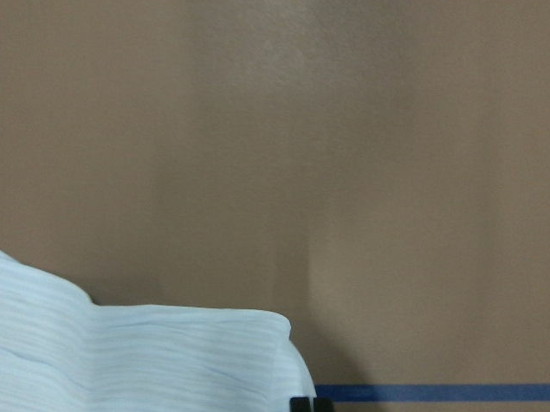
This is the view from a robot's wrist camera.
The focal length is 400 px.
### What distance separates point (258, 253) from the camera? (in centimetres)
Around 21 cm.

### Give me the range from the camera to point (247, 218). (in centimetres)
Around 21 cm.

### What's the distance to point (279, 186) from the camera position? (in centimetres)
Around 21 cm.

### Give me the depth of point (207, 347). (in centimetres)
Around 21 cm.

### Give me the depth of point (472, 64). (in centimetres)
Around 20 cm.

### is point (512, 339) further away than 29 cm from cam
No.

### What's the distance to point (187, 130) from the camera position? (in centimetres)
Around 21 cm.

